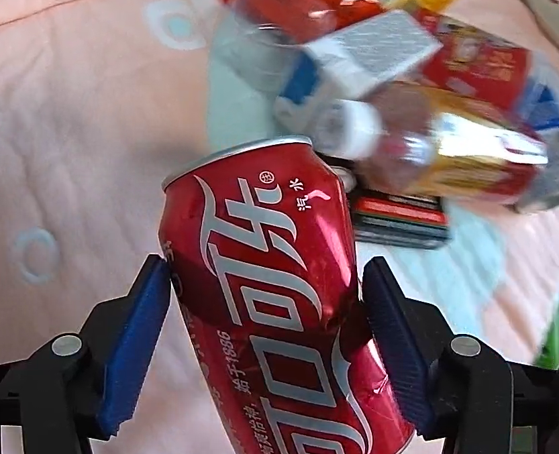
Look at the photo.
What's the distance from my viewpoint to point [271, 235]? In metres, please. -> Looks like 0.105 metres.
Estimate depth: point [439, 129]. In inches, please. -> Roughly 7.9 inches.
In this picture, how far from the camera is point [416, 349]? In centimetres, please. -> It's about 8.0 centimetres away.
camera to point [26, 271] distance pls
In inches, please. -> It's about 7.1 inches away.
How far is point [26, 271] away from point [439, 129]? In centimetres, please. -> 22.3 centimetres or so.
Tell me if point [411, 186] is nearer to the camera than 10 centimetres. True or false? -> false
